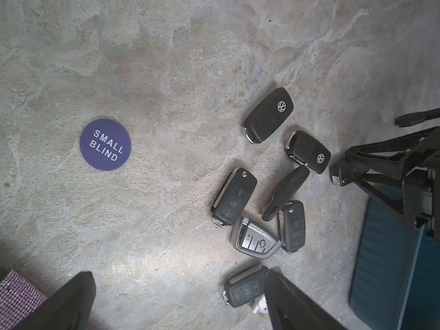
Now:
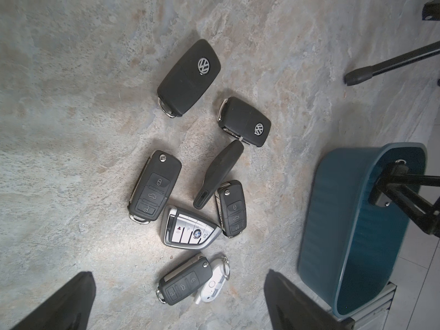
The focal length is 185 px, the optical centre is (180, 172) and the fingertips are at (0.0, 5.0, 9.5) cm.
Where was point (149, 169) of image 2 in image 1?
[233, 182]
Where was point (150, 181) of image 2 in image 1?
[233, 192]
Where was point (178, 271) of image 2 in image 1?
[242, 276]
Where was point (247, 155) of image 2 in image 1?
[307, 180]
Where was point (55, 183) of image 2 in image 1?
[164, 185]
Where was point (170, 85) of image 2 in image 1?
[255, 119]
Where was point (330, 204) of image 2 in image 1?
[387, 235]
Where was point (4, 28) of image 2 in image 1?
[155, 78]
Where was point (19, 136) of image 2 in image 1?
[149, 148]
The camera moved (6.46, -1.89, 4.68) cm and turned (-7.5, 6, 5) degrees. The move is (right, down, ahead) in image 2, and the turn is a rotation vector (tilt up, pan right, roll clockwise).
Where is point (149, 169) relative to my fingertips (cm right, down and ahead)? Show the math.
Match in image 1: (233, 182)
Lens distortion: small
Without the rotation = (233, 182) rotated by (7.5, -6, -5) degrees = (212, 154)
Disparity in x = 212 − 149 = 63 px
Pixels from centre = 212 − 180 = 32 px
Depth = (focal length × move right − pixels from centre × move ahead) ÷ disparity = (185 × 6.46 − 32 × 4.68) ÷ 63 = (1195.1 − 149.76) ÷ 63 = 1045.34 ÷ 63 = 16.6 cm
Right of the camera = (x − centre x) × depth ÷ focal length = (149 − 180) × 16.6 ÷ 185 = -2.8 cm
Down from the camera = (y − centre y) × depth ÷ focal length = (169 − 172) × 16.6 ÷ 185 = -0.3 cm
From the fingertips = (right, down, depth) − fingertips = (-2.8, -0.3, 16.6) − (0.0, 5.0, 9.5) = (-2.8, -5.3, 7.1) cm
Is that point where the fingertips would close? no
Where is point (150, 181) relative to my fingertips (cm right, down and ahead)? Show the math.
Match in image 1: (233, 192)
Lens distortion: small
Without the rotation = (233, 192) rotated by (7.5, -6, -5) degrees = (213, 164)
Disparity in x = 213 − 150 = 63 px
Pixels from centre = 213 − 180 = 33 px
Depth = (focal length × move right − pixels from centre × move ahead) ÷ disparity = (185 × 6.46 − 33 × 4.68) ÷ 63 = (1195.1 − 154.44) ÷ 63 = 1040.66 ÷ 63 = 16.5 cm
Right of the camera = (x − centre x) × depth ÷ focal length = (150 − 180) × 16.5 ÷ 185 = -2.7 cm
Down from the camera = (y − centre y) × depth ÷ focal length = (181 − 172) × 16.5 ÷ 185 = 0.8 cm
From the fingertips = (right, down, depth) − fingertips = (-2.7, 0.8, 16.5) − (0.0, 5.0, 9.5) = (-2.7, -4.2, 7.0) cm
Is that point where the fingertips would close? no
